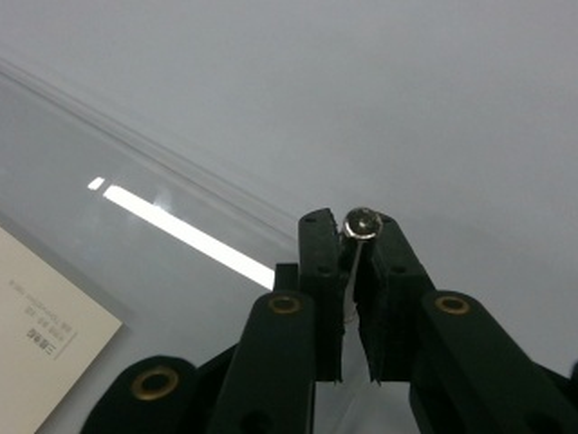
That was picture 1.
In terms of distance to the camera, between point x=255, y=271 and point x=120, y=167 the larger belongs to point x=120, y=167.
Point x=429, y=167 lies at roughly 14.3 cm from the camera.
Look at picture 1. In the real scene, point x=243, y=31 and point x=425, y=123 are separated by 9.2 cm, point to point.
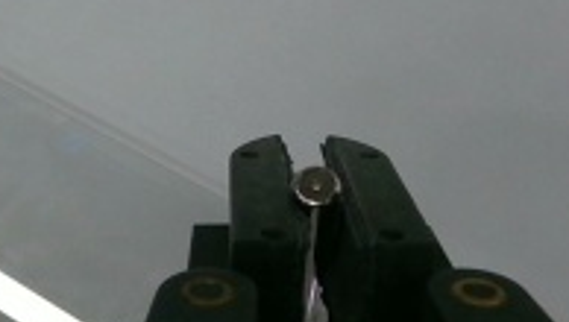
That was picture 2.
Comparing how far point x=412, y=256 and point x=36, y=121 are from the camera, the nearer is point x=412, y=256.
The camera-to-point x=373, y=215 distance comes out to 8.3 cm.
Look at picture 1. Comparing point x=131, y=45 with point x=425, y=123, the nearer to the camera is point x=425, y=123.
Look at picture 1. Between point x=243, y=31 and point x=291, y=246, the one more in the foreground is point x=291, y=246.
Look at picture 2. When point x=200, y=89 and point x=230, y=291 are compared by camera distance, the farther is point x=200, y=89.
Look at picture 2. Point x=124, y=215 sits 14.7 cm from the camera.
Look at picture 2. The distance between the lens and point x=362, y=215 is 8.3 cm.
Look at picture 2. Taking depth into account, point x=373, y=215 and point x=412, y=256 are 0.8 cm apart.
